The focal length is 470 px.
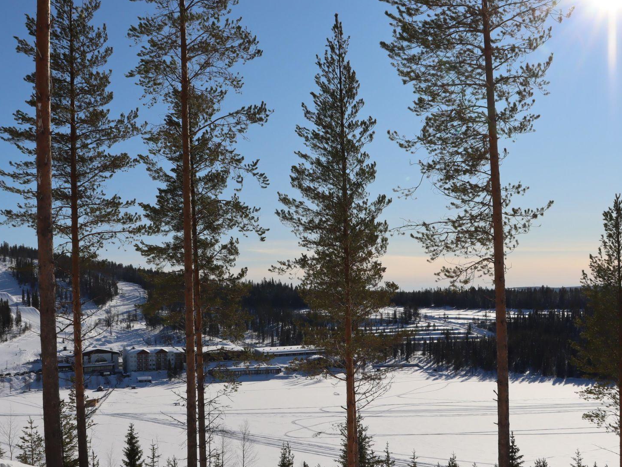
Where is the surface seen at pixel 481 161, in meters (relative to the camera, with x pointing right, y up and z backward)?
(3.21, 1.35, -9.29)

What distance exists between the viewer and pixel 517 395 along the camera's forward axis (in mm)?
67648

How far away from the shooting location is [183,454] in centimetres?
3804

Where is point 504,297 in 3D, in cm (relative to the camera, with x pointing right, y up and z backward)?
(353, -119, -884)

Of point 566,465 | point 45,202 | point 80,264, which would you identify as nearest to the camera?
point 45,202

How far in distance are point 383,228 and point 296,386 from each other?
2626 inches

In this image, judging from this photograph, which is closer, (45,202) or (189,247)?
(45,202)

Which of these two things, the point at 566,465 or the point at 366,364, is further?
the point at 566,465

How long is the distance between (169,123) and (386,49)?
496 cm

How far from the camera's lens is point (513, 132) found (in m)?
9.19

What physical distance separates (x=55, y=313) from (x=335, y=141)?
7.38 metres

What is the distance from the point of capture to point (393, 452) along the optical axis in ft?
131

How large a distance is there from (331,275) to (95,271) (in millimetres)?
6252

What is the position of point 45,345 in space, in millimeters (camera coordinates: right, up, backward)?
(-3682, -1547, -6311)

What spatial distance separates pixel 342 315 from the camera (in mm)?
11338

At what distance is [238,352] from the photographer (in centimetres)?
1253

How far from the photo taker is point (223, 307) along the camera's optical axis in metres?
12.2

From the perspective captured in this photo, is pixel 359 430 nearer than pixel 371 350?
No

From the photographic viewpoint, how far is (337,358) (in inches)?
448

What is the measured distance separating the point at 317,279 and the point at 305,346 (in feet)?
5.53

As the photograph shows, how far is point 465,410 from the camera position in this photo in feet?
186

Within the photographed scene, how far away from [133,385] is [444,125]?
242 feet

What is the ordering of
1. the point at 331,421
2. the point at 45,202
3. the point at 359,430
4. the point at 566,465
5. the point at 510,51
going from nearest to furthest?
the point at 45,202
the point at 510,51
the point at 359,430
the point at 566,465
the point at 331,421
